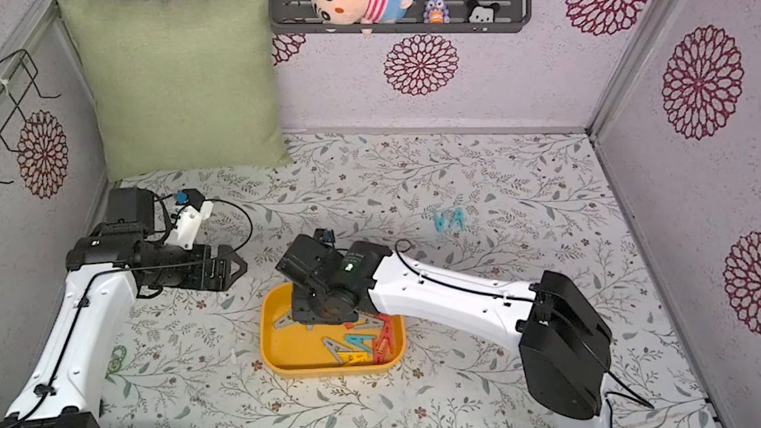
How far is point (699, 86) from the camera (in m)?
0.949
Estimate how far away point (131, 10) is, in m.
0.935
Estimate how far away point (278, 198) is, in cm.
111.5
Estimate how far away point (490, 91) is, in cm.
121.1
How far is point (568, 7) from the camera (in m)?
1.046
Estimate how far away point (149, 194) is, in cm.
68.6
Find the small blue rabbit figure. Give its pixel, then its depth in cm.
(437, 10), 92.0 cm
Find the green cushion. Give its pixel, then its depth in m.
(183, 81), 0.990 m
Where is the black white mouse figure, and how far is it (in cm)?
(478, 13), 93.6 cm
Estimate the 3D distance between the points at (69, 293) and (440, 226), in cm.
73.6
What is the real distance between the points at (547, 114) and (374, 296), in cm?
88.6
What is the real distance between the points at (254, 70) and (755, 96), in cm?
86.8
